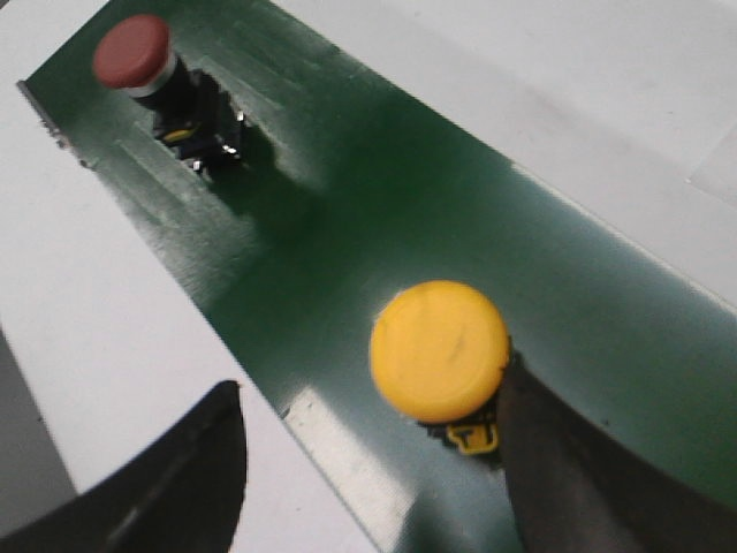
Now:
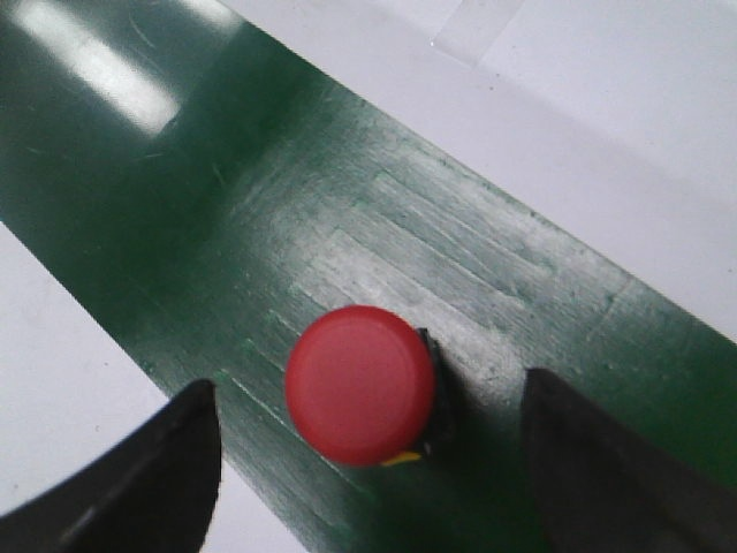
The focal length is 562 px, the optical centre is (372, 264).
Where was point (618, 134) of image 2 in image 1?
out of view
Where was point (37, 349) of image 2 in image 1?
hidden
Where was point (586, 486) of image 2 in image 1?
on the gripper
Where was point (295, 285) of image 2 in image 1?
hidden
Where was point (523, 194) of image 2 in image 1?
out of view
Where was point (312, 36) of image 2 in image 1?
[540, 162]
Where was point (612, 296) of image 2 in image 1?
out of view
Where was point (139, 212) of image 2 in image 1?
hidden
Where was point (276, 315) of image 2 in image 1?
hidden
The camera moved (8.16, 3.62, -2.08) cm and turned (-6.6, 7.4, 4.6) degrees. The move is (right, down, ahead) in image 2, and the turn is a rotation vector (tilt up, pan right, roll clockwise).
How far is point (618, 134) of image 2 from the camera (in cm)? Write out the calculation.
Same point in image 1: out of view, so can't triangulate
Depth ~ 27.9 cm
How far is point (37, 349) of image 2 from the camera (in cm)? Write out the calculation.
Same point in image 1: hidden, so can't triangulate
Depth ~ 32.3 cm
